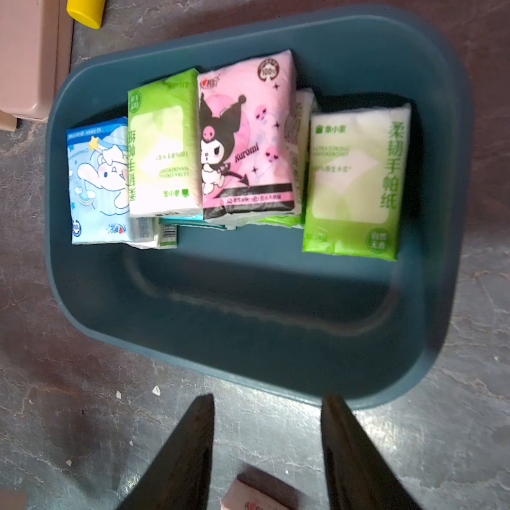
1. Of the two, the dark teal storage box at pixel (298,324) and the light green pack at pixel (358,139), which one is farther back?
The dark teal storage box is further.
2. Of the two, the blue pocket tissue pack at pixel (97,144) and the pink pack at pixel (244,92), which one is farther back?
The blue pocket tissue pack is further.
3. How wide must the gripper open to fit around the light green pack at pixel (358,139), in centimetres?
Somewhere near 4.8 centimetres.
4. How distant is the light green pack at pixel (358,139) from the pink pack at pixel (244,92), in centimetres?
Around 6.3 centimetres.
